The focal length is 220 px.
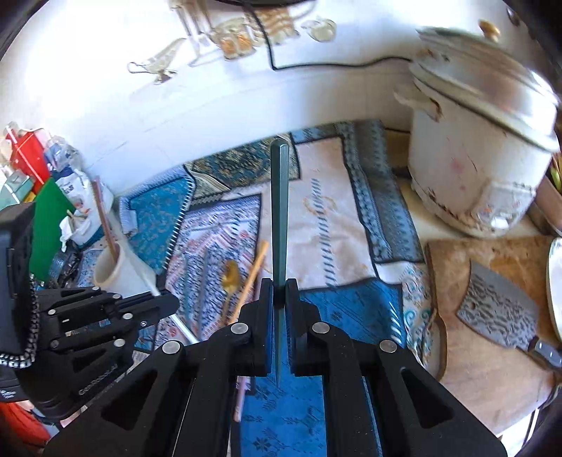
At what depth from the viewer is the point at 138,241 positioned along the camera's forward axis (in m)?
0.429

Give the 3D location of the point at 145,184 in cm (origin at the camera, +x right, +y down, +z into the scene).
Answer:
(-33.1, -12.4, 47.5)

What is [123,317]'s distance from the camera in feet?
0.376

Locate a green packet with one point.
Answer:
(49, 225)

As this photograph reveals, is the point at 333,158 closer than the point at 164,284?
No

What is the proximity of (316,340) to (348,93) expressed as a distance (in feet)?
1.283

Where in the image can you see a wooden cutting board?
[492, 369]

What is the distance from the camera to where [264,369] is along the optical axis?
0.219ft

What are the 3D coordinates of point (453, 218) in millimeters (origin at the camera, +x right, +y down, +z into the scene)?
(253, -19, 228)

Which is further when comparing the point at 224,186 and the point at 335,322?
the point at 224,186

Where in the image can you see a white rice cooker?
(481, 155)

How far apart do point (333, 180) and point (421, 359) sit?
0.324m

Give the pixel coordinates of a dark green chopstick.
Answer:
(279, 211)

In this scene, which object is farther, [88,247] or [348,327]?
[88,247]

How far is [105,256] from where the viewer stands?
302 millimetres

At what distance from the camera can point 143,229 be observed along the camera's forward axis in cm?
45.0

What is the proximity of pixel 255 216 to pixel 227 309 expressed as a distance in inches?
6.50

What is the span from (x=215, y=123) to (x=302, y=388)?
45.5cm

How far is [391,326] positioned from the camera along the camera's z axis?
19.9 cm

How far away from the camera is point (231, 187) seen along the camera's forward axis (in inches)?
17.39

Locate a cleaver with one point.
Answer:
[499, 313]

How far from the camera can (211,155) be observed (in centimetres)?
42.9
